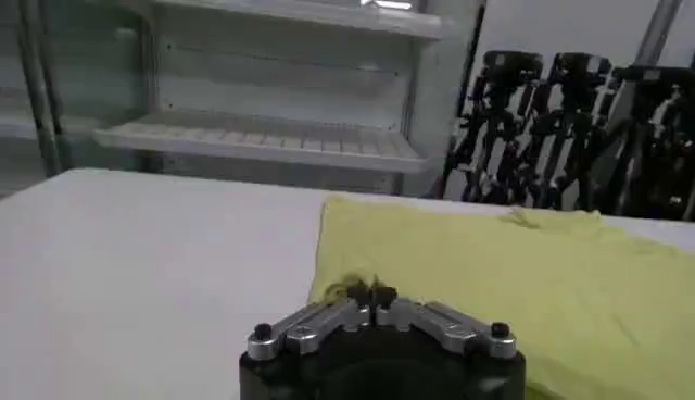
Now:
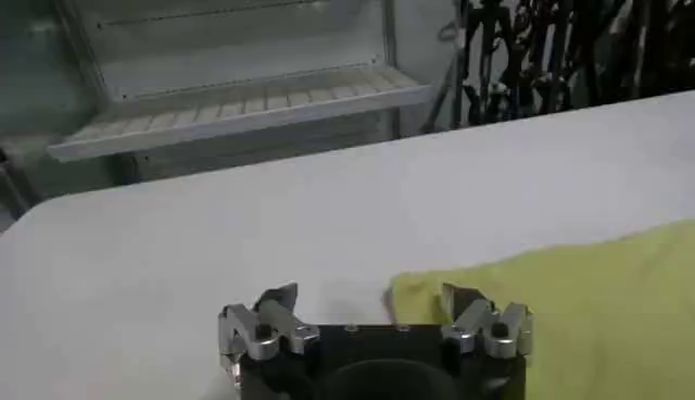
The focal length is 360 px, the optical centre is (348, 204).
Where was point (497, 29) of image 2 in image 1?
[500, 129]
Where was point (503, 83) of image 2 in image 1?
[496, 175]
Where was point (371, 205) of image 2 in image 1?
[314, 233]
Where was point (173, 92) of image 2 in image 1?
[211, 113]
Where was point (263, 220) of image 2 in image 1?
[230, 222]
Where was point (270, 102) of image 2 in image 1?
[287, 141]
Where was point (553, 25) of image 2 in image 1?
[553, 137]
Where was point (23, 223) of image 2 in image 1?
[57, 180]
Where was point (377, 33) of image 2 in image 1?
[398, 106]
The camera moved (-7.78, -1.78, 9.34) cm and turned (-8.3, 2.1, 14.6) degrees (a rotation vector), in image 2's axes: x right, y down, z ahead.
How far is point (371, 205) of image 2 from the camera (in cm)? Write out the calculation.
In image 1: (314, 233)
Lens distortion: small
Corrected for the turn = (314, 233) rotated by (8.3, -2.1, -14.6) degrees = (303, 191)
Shift in x = 303 - 371 = -68 px
Pixels from centre = 303 - 348 = -45 px
Depth = (focal length * move right - pixels from centre * move ahead) / shift = (360 * (-7.78) - (-45) * 9.34) / (-68) = (-2800.8 - (-420.3)) / (-68) = -2380.5 / (-68) = 35.0 cm
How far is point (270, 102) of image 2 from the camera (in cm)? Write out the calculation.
In image 1: (287, 141)
Lens distortion: small
Corrected for the turn = (287, 141) rotated by (8.3, -2.1, -14.6) degrees = (250, 106)
Shift in x = 250 - 270 = -20 px
Pixels from centre = 250 - 348 = -98 px
Depth = (focal length * move right - pixels from centre * move ahead) / shift = (360 * (-7.78) - (-98) * 9.34) / (-20) = (-2800.8 - (-915.32)) / (-20) = -1885.48 / (-20) = 94.3 cm
